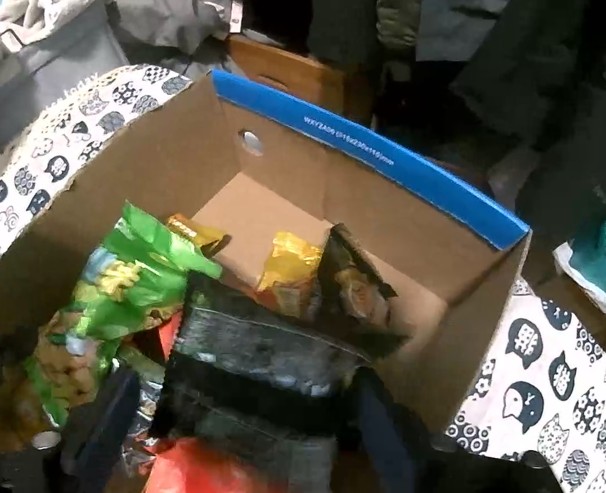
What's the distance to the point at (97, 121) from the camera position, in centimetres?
35.5cm.
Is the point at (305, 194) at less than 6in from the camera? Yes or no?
No.
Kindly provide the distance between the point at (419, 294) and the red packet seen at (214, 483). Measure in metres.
0.186m.
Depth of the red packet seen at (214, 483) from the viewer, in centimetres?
13.8cm.
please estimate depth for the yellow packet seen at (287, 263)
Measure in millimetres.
237mm.
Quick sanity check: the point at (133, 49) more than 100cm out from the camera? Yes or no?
No.
